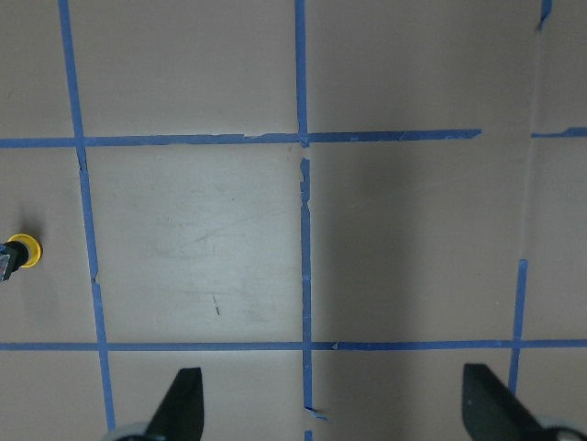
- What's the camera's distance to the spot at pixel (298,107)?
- 43.9cm
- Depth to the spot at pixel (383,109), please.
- 43.7cm
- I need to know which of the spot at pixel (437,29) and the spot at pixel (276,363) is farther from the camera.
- The spot at pixel (276,363)
